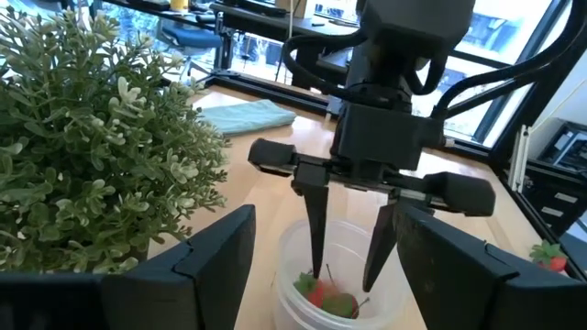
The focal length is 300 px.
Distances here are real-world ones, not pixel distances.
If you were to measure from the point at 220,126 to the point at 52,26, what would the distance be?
39.7 cm

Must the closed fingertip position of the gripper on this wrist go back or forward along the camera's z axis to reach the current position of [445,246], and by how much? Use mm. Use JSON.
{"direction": "back", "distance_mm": 36}

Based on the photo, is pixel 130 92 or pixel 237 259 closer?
pixel 237 259

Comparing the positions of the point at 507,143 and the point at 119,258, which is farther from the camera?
the point at 507,143

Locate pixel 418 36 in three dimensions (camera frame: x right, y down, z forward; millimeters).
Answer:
(70, -76, 169)

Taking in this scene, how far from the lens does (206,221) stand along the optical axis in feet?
1.186

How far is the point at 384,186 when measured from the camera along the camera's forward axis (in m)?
0.236

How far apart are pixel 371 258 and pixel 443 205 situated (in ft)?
0.234

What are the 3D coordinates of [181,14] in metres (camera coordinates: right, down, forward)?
(-0.747, -1.002, 1.909)

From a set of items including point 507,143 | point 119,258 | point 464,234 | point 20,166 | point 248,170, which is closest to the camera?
point 464,234

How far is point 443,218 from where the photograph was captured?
475 millimetres

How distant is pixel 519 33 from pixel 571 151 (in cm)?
126.4

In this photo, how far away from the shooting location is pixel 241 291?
90 mm

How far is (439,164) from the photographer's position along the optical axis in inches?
25.58

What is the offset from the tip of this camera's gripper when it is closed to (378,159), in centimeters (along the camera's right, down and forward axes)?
(4.0, -2.5, 7.3)

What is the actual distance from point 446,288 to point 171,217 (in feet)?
0.580

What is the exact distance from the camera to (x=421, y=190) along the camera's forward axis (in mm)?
236

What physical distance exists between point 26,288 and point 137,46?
19.0 centimetres

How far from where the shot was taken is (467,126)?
327.9 centimetres

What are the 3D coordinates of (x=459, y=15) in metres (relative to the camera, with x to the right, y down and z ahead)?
(0.094, -0.088, 0.169)

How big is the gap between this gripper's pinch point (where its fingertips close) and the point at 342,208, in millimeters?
339

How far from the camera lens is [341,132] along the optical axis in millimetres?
190

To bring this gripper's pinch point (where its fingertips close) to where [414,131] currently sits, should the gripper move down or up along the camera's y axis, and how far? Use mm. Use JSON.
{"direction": "up", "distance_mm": 41}

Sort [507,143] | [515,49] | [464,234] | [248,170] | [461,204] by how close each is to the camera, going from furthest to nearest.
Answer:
[515,49], [507,143], [248,170], [461,204], [464,234]

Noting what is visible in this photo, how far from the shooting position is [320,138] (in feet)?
2.058

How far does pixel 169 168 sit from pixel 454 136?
0.772 meters

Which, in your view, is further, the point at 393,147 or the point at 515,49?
the point at 515,49
